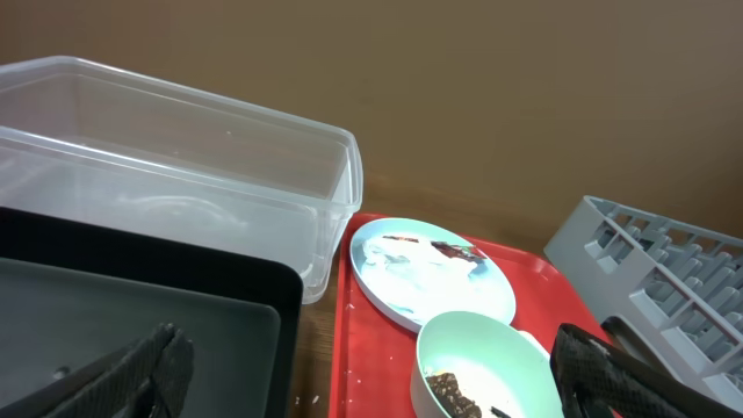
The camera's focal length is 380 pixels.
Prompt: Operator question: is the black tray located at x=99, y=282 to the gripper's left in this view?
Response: Yes

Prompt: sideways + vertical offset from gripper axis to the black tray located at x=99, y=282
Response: Left: 20.9 centimeters, down: 10.4 centimeters

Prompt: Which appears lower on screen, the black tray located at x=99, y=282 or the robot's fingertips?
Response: The robot's fingertips

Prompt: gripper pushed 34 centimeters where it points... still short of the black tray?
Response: No

